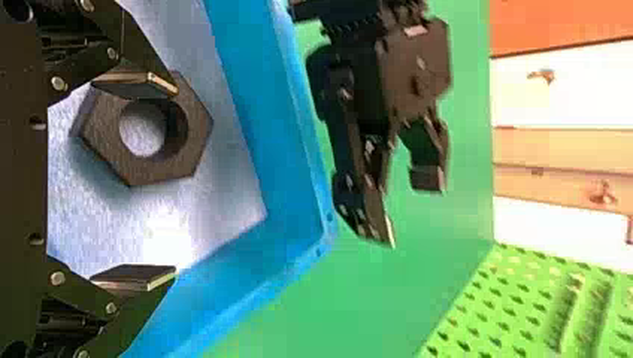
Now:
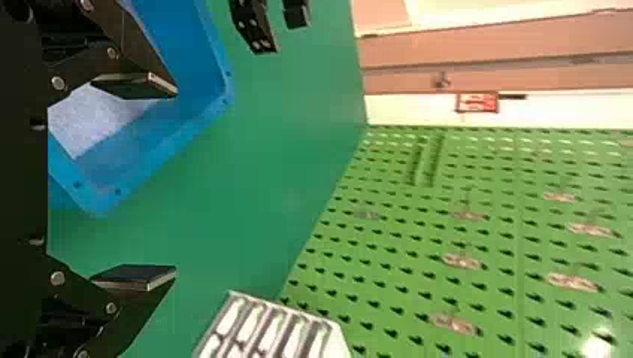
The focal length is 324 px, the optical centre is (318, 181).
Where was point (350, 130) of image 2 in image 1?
[471, 246]
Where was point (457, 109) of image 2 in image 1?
[628, 241]
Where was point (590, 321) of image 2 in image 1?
out of view
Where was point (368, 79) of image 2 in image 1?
[499, 179]
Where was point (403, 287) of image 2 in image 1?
out of view
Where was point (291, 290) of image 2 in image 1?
out of view
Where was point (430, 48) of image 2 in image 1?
[587, 151]
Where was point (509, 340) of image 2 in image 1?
out of view
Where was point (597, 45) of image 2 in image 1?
out of view
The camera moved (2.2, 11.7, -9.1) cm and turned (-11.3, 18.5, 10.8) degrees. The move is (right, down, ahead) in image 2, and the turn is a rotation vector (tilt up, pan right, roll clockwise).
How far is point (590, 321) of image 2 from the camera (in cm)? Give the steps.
Match in image 1: out of view, so can't triangulate
Estimated depth ~ 56.6 cm
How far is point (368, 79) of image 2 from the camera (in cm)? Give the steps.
Match in image 1: (499, 179)
Lens distortion: small
Without the rotation = (499, 179) rotated by (11.3, -18.5, -10.8) degrees = (374, 96)
Shift in y = 96 - 79 = 17 px
Pixels from centre = 96 - 181 = -85 px
Depth = (focal length * move down - pixels from centre * move ahead) / shift = (324 * 11.7 - (-85) * (-9.1)) / 17 = (3790.8 - 773.5) / 17 = 3017.3 / 17 = 177.5 cm
